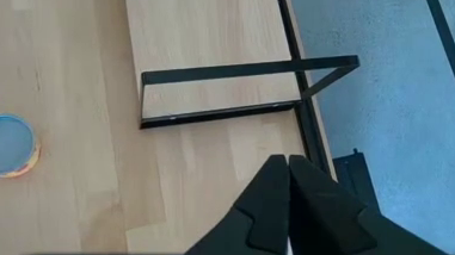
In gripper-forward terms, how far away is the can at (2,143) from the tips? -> roughly 10 in
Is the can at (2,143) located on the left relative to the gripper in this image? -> yes
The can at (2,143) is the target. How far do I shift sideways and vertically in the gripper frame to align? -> left: 10 in / down: 5 in
